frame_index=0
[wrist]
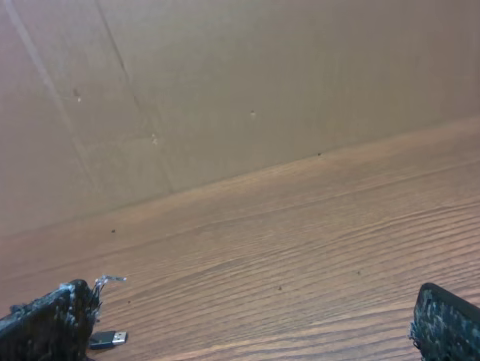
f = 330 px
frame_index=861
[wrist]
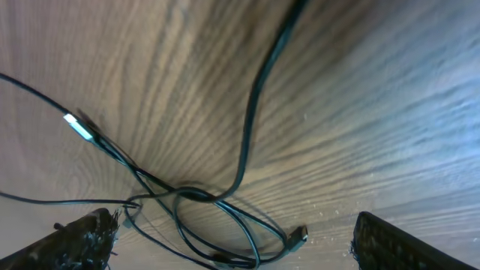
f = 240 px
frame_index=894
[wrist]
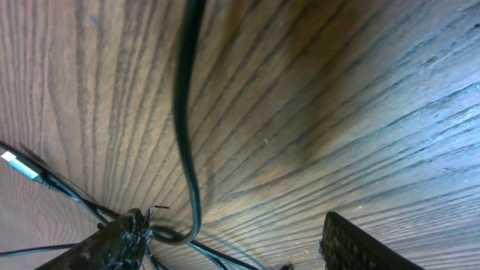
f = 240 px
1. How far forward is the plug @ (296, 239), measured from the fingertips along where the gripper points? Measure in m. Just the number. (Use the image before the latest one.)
0.084
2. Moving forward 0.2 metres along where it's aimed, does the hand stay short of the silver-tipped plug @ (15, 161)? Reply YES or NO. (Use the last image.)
NO
